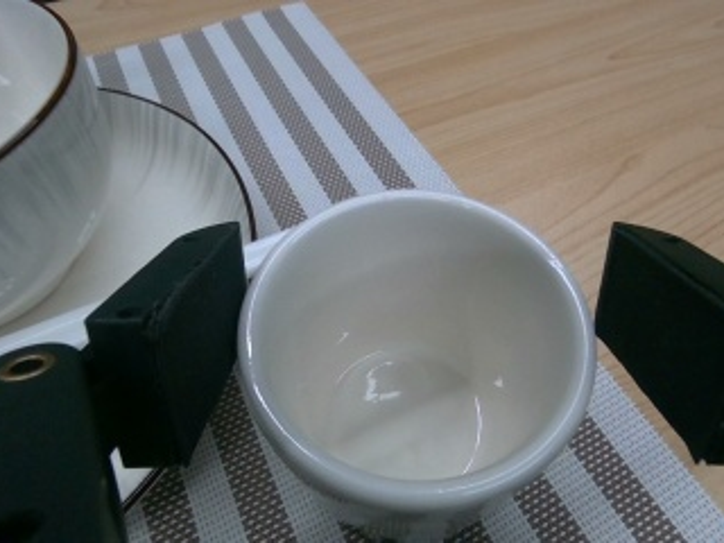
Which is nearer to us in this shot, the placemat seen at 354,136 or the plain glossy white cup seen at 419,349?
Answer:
The plain glossy white cup is in front.
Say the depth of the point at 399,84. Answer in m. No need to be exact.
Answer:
The point at 399,84 sits about 0.24 m away.
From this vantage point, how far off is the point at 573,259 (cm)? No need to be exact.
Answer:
Its depth is about 18 cm.
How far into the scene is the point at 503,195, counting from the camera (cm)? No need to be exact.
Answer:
20 cm, roughly.
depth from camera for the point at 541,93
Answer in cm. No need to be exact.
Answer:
23 cm or so.
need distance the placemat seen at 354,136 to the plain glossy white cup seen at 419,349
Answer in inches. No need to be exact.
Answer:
Roughly 5 in in a straight line.
